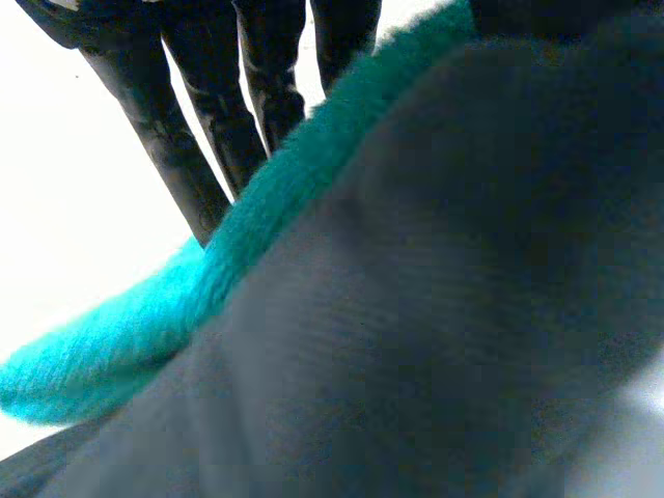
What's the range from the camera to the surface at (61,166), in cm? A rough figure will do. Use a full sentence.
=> Measured from the camera, the surface at (61,166) is 45 centimeters away.
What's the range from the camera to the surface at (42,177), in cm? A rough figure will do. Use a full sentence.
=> Measured from the camera, the surface at (42,177) is 44 centimeters away.
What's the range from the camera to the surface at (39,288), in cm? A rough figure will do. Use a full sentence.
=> Measured from the camera, the surface at (39,288) is 44 centimeters away.
